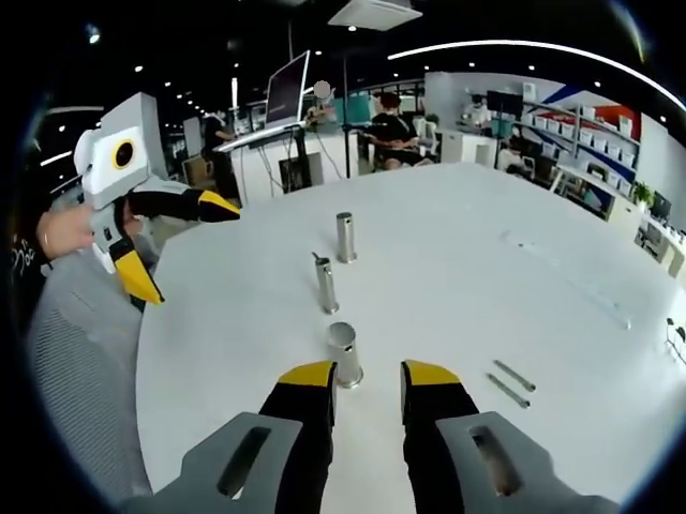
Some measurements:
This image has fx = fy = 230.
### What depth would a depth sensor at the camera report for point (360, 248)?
0.33 m

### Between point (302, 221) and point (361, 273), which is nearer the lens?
point (361, 273)

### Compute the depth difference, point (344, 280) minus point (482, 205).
-0.18 m

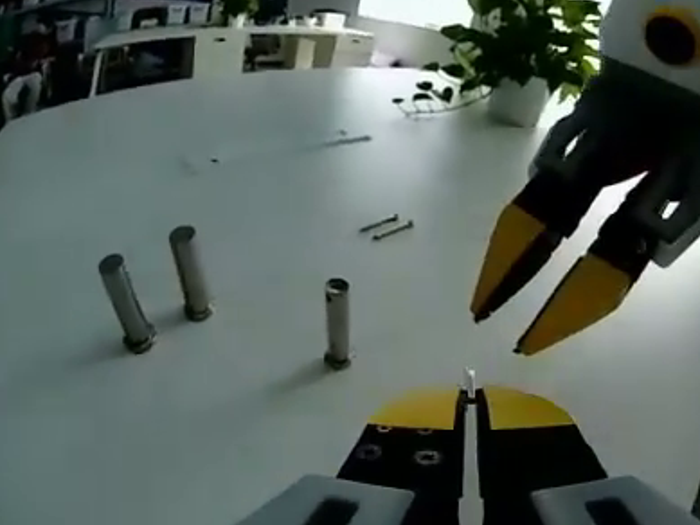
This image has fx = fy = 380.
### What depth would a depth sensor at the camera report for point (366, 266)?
0.33 m

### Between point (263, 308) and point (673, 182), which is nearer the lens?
point (673, 182)

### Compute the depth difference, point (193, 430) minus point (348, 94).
-0.64 m

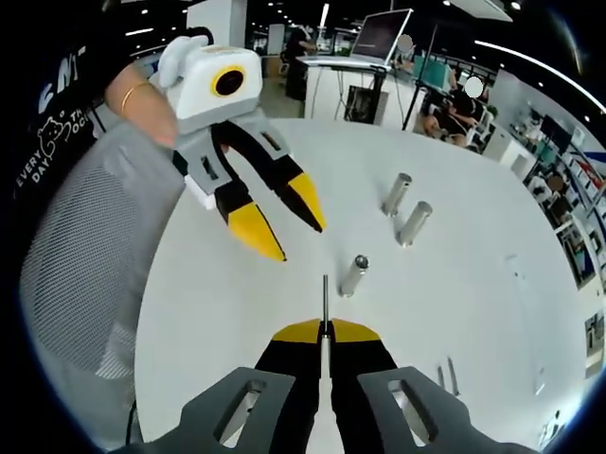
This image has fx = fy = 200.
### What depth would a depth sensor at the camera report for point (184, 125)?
0.11 m

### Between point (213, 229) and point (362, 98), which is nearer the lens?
point (213, 229)

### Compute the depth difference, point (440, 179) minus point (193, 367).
0.23 m

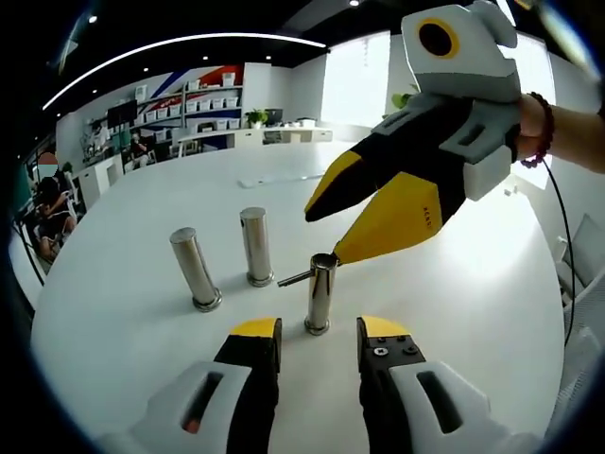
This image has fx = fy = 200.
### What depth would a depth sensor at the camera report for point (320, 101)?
3.80 m

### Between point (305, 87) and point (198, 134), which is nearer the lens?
point (198, 134)

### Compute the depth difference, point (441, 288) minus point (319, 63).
-3.28 m

